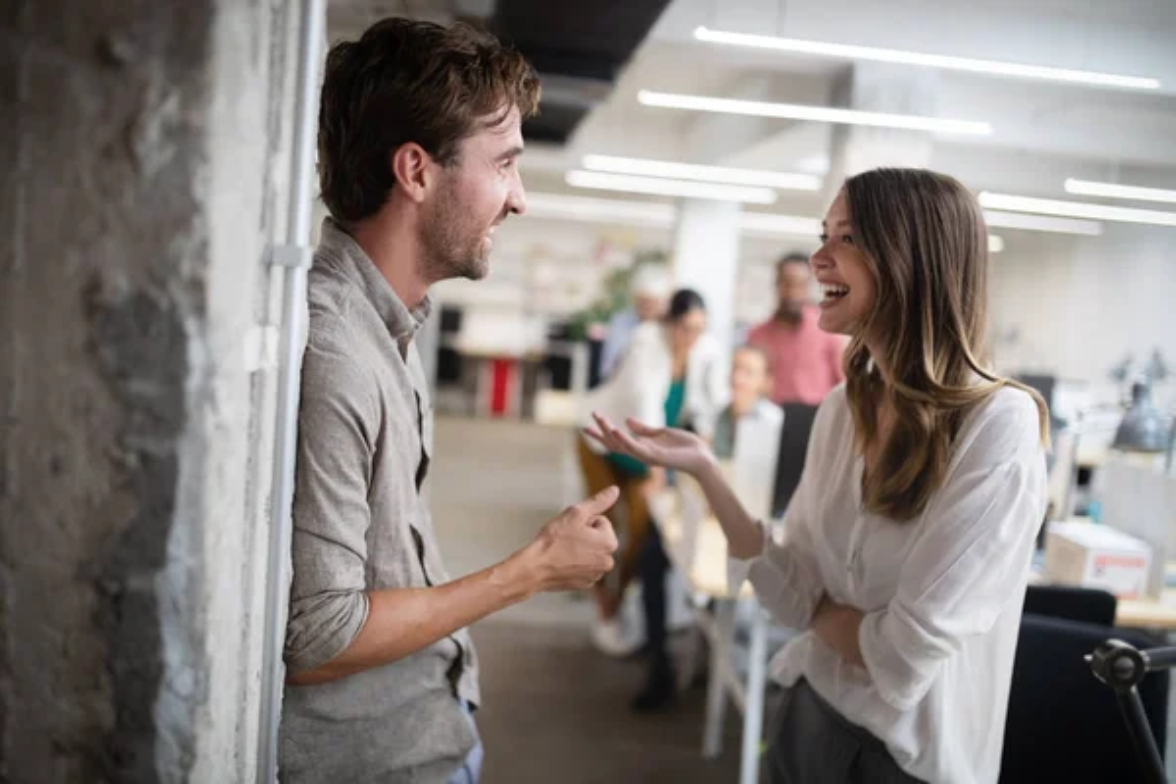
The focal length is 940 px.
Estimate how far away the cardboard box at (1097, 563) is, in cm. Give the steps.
Opposite edges: (1044, 546), (1150, 568)
True size ≈ 33.7 cm
Apparent size = √((1150 - 1044)² + (568 - 546)²) = 108 px
Distance from the camera = focal length × true size / apparent size = 940 × 33.7 / 108 = 293.3 cm
